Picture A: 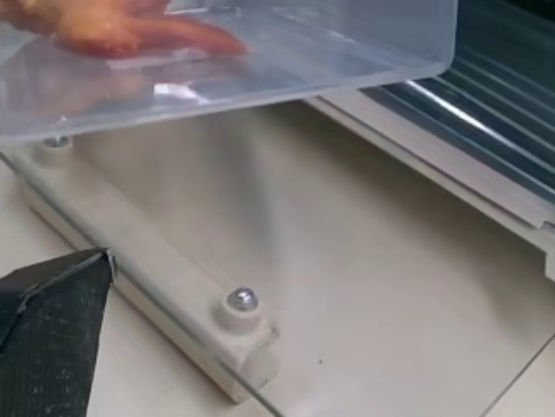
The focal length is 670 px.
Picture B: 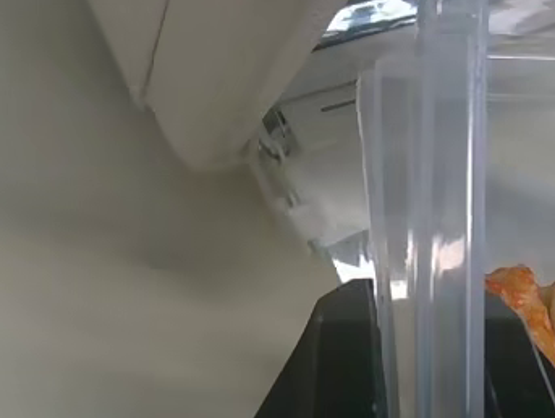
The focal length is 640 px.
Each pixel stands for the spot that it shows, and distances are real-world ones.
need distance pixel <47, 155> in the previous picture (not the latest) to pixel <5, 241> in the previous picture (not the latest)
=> That's roughly 1.6 in.
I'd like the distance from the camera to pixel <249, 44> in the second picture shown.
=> I'd estimate 3.8 in.
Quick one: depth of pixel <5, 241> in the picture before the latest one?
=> About 10.8 in from the camera.
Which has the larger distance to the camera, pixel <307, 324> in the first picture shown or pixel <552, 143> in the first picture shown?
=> It's pixel <552, 143> in the first picture shown.
